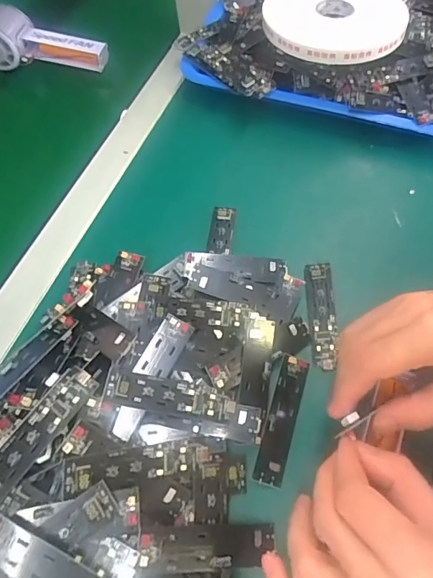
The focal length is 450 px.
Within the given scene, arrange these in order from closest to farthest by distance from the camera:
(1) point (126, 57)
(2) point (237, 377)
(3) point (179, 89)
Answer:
(2) point (237, 377), (3) point (179, 89), (1) point (126, 57)

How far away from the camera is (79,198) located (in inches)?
18.61

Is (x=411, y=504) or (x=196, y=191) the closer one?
(x=411, y=504)

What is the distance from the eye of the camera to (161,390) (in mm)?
339

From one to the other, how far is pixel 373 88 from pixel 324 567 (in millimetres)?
410

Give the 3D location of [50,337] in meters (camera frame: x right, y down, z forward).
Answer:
(-0.127, 0.035, 0.373)

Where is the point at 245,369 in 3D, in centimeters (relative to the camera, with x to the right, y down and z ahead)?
(2.4, 6.0, 36.5)

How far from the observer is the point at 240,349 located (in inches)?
14.58

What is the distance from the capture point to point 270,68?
466mm

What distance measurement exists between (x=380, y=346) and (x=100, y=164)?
1.147 feet

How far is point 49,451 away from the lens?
0.321 metres

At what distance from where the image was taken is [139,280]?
39.5 centimetres

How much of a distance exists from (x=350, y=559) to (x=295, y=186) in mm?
364

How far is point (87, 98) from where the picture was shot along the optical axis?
0.866 metres

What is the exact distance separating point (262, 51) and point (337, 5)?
0.095 metres

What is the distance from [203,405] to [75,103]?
757 mm

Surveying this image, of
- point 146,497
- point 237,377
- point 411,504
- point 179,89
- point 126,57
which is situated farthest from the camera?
point 126,57

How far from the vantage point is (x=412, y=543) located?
0.746 ft

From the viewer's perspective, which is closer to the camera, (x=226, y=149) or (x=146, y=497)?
(x=146, y=497)

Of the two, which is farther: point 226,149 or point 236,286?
point 226,149

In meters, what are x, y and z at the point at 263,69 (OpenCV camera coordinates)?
(0.052, -0.243, 0.463)

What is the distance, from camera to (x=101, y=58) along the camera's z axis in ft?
1.754

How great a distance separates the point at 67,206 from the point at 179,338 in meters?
0.211
